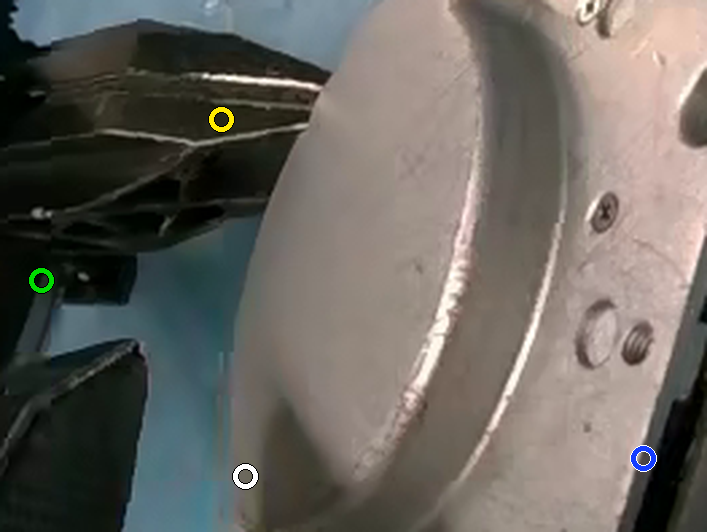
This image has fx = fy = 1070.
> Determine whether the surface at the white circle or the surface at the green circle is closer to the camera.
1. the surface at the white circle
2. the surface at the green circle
1
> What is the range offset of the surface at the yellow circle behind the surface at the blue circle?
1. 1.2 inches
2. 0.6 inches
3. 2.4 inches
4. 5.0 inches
3
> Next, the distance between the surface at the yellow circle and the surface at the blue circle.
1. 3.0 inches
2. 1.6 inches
1
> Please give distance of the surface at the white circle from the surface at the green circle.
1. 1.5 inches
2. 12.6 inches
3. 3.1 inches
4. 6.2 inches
3
